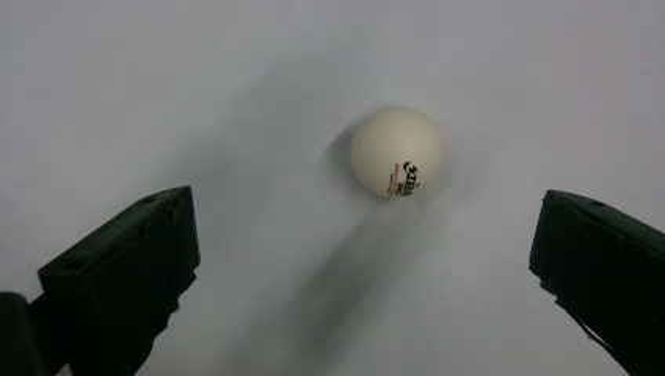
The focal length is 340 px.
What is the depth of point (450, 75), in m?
0.177
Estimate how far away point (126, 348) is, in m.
0.063
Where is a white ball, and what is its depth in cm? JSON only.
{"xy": [397, 140], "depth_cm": 13.2}
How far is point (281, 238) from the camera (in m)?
0.164
